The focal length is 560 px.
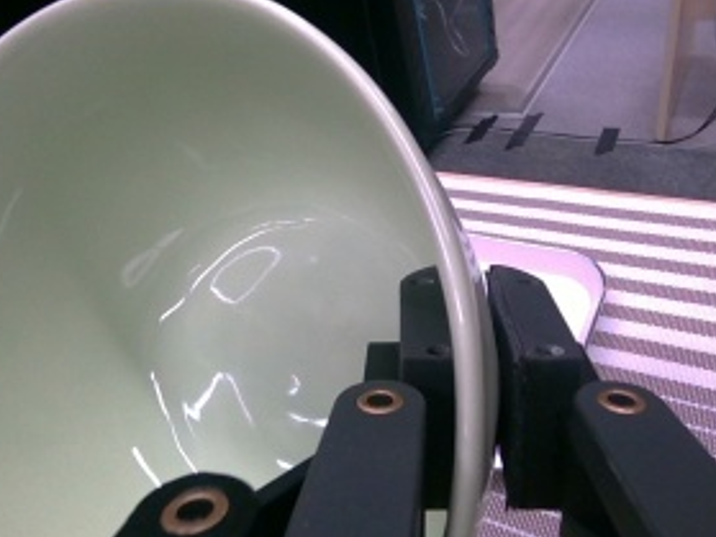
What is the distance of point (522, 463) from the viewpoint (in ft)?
0.247

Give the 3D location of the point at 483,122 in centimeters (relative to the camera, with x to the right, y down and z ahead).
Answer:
(41.8, -48.2, 181.3)

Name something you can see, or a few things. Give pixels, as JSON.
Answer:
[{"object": "white dish", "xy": [547, 273]}]

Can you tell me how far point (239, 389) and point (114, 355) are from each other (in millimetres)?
42

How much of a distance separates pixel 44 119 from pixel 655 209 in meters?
0.354

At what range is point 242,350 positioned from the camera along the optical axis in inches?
6.83

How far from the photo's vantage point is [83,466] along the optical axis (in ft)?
0.575

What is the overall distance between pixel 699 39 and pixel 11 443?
211.3cm

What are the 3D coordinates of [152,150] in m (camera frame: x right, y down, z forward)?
(-0.058, -0.034, 0.169)

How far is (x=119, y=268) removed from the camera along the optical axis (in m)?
0.181

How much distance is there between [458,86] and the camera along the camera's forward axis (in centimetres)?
179.3

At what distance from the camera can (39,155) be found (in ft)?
0.541

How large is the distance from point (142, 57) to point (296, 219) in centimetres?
5.6

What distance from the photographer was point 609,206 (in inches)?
14.88

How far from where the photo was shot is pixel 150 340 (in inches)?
7.15

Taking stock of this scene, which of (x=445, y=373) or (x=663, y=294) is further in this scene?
(x=663, y=294)

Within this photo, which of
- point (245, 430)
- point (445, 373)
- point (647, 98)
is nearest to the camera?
point (445, 373)

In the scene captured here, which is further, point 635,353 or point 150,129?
point 635,353
